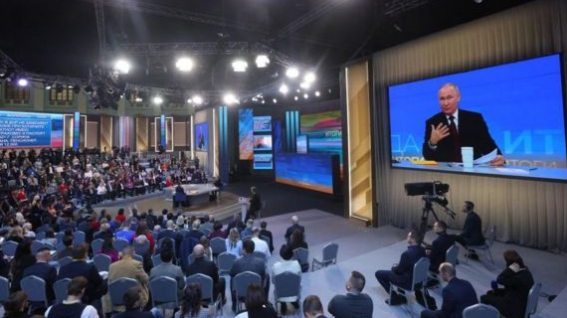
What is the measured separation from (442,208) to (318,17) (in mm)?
6319

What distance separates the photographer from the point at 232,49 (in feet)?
32.0

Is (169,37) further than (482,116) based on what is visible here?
Yes

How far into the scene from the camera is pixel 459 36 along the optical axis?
741 cm

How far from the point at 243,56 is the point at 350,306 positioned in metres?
8.51

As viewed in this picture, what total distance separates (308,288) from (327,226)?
17.2ft

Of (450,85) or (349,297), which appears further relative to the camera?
(450,85)

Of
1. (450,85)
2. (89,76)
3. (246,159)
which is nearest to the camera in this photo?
(450,85)

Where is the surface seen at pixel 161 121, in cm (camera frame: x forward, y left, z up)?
(2848, 1150, 353)

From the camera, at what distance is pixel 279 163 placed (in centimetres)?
1941

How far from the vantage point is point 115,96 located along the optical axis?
15.6 m

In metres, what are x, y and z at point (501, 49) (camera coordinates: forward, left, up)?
(6.64, -4.90, 2.47)

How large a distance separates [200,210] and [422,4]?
11.3 m

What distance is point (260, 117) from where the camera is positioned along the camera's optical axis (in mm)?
21411

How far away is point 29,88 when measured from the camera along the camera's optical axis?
20.8m

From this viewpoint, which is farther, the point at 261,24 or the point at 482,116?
the point at 261,24

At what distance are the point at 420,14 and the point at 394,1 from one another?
1.04 m

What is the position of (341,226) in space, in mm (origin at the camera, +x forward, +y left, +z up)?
(10248, -1994, -2292)

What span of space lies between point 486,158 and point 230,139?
1747 cm

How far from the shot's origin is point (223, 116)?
21.1m

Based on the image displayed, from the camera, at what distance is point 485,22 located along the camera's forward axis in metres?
6.86

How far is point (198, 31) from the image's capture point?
389 inches

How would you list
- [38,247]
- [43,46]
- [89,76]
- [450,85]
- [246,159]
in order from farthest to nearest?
1. [246,159]
2. [89,76]
3. [43,46]
4. [450,85]
5. [38,247]
